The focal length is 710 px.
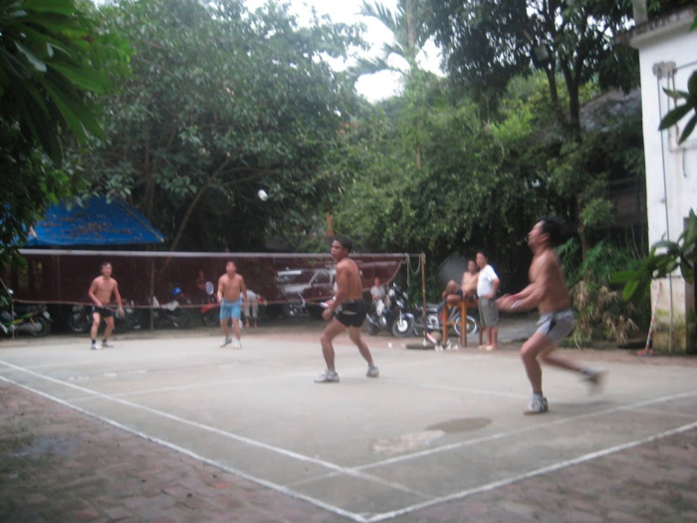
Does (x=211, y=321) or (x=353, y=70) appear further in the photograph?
(x=353, y=70)

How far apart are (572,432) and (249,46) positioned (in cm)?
1610

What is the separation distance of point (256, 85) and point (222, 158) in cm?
239

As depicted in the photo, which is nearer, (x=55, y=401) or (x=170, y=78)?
(x=55, y=401)

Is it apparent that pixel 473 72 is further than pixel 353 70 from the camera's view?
No

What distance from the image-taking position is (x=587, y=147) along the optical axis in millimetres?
14273

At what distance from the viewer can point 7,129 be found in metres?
4.40

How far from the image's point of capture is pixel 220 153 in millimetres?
19266

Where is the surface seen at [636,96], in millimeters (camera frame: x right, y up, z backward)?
(6874, 3941, -16906)

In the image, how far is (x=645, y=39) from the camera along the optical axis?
462 inches

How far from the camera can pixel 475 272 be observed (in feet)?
46.3

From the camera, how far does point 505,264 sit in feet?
66.6

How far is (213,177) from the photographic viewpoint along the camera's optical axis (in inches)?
744

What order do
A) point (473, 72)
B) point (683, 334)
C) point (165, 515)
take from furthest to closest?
point (473, 72) > point (683, 334) > point (165, 515)

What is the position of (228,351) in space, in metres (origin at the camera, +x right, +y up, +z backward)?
(-2.28, -1.70, -13.47)

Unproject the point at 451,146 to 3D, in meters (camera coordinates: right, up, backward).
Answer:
(2.52, 2.80, -17.33)

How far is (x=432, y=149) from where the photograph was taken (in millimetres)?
17547

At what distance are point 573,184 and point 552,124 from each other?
8.53ft

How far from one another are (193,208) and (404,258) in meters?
7.17

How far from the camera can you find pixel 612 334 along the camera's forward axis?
13023 millimetres

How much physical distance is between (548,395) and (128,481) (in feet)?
14.9

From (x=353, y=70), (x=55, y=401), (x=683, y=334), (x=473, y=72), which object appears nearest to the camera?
(x=55, y=401)

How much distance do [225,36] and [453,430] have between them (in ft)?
49.5
